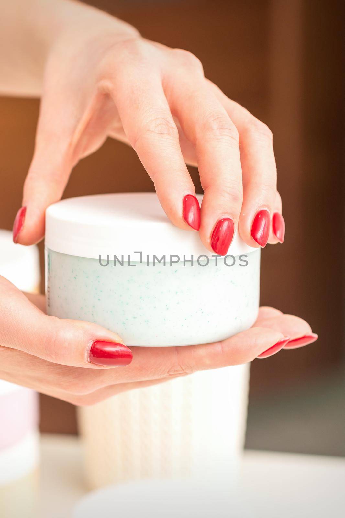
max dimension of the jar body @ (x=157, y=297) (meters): 0.087
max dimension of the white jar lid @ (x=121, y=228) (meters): 0.087
